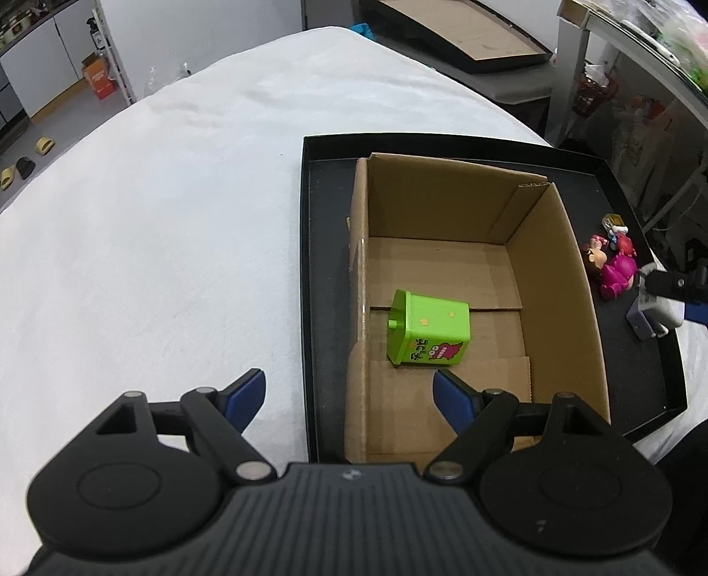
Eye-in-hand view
From the cardboard box located at (443,213) to the green toy bin located at (427,330) it is 10cm.
The white cloth-covered table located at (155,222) lies at a distance from the black tray located at (328,275) of about 20cm.
In this image, the depth of the white cloth-covered table is roughly 31cm.
